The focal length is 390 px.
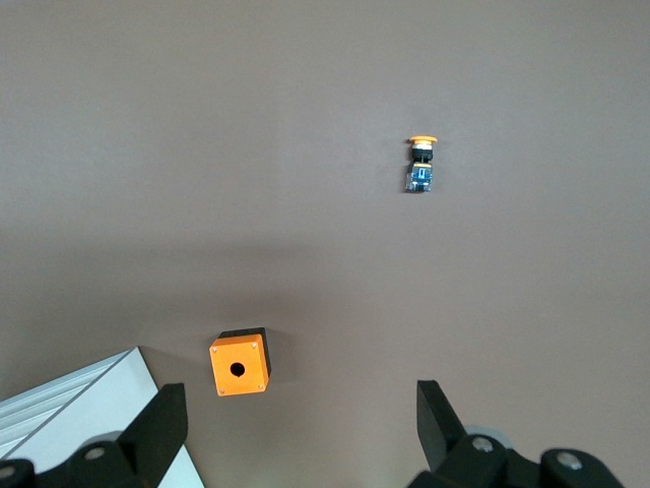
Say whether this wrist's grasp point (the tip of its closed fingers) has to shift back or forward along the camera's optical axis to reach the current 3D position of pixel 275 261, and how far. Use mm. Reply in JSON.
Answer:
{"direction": "forward", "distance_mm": 450}

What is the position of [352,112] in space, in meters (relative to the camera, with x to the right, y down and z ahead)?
(0.038, -0.196, 0.579)

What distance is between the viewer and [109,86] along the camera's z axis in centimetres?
58.0

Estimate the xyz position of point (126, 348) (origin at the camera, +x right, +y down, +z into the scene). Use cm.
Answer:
(-32.9, 16.8, 63.9)

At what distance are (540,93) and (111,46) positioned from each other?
633 mm

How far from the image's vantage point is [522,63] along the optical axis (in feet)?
1.849

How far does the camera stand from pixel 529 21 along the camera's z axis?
21.84 inches

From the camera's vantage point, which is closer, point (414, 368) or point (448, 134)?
point (448, 134)

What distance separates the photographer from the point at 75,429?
0.450 metres

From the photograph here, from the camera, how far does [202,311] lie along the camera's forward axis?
0.627 metres

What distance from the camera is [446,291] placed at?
0.615 m

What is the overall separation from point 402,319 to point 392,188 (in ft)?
0.677

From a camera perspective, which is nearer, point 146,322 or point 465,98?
point 465,98

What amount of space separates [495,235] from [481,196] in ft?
0.207

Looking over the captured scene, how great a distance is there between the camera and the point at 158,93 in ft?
1.902

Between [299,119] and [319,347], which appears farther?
[319,347]

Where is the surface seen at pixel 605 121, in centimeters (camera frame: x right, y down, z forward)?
(41.0, -18.3, 57.3)

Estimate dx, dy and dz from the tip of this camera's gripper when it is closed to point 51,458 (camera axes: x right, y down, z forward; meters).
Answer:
(-0.277, 0.162, 0.243)

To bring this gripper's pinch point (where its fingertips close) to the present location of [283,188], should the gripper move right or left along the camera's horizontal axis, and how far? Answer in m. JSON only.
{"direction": "left", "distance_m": 0.055}

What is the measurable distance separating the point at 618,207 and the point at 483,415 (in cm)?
38.7

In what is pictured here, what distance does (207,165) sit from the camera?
1.949ft

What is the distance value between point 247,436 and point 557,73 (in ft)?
2.440

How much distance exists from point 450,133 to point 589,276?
312 millimetres

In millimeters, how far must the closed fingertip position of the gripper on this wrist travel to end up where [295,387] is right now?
511

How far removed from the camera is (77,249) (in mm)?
617
